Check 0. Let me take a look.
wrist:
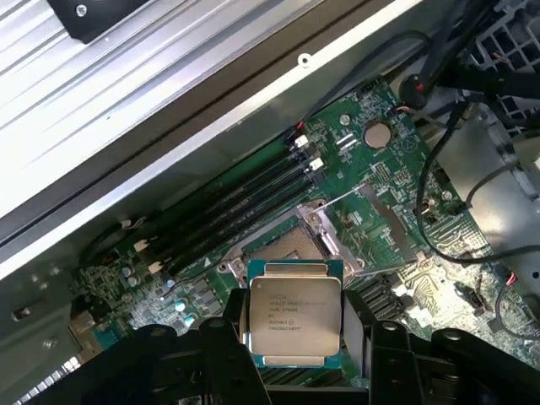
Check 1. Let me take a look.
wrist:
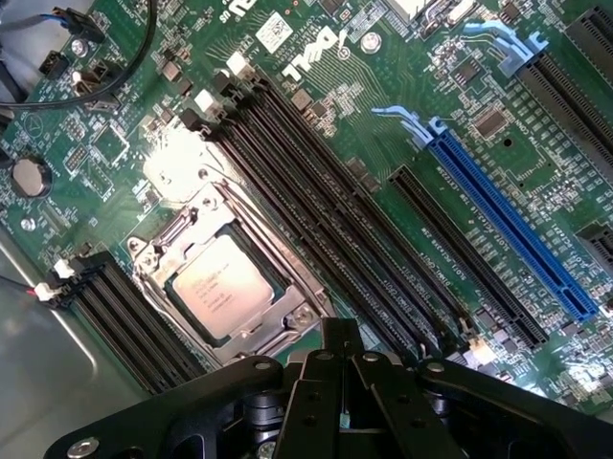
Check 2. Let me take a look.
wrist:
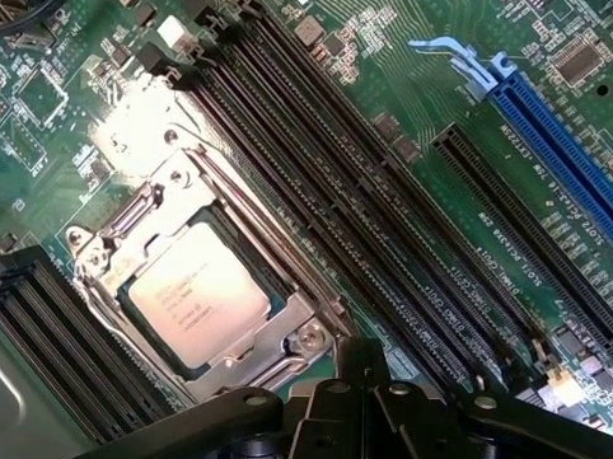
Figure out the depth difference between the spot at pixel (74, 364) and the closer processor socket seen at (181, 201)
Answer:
0.031 m
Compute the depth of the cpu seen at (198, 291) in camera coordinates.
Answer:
0.170 m
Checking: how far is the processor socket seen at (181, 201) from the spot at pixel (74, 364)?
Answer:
0.085 m
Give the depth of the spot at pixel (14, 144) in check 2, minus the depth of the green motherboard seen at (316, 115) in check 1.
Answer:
0.026 m
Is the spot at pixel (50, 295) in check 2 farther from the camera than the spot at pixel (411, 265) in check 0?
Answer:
no
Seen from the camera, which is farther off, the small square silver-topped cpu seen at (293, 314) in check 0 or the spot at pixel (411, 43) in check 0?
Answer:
the spot at pixel (411, 43) in check 0
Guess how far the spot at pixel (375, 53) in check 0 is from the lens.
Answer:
0.188 m
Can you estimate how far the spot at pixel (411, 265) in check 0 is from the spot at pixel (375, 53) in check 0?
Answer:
0.161 m
